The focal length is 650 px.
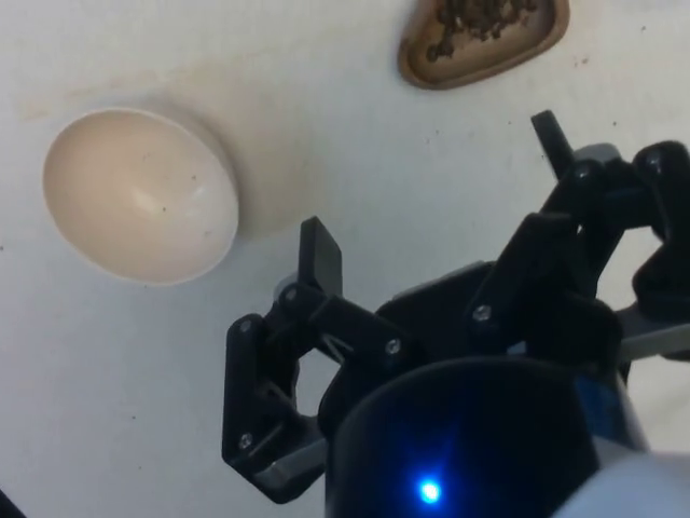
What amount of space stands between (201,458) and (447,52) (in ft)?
1.38

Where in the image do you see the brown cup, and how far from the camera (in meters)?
[477,41], 0.379 meters

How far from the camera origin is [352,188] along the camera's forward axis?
440 mm

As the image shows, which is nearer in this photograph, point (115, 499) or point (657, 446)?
point (657, 446)

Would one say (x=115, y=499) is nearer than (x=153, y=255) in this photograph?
No

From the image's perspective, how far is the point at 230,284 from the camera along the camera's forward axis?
1.618ft

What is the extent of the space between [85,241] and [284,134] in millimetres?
144

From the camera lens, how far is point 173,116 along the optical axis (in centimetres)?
37.7

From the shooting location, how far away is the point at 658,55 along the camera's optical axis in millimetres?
379

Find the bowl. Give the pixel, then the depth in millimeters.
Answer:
(137, 193), 449 millimeters

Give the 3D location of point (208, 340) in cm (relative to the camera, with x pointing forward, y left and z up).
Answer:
(52.5, 11.1, -5.6)

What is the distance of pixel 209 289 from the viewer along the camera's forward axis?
0.50m

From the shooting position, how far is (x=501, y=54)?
37.8 cm

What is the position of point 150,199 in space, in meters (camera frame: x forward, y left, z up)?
(0.451, 0.135, 0.049)

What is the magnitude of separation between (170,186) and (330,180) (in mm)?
109

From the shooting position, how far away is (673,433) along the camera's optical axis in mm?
542

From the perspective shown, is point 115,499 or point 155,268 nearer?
point 155,268

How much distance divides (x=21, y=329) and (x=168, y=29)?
0.935 ft

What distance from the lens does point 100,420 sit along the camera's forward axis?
0.59 metres
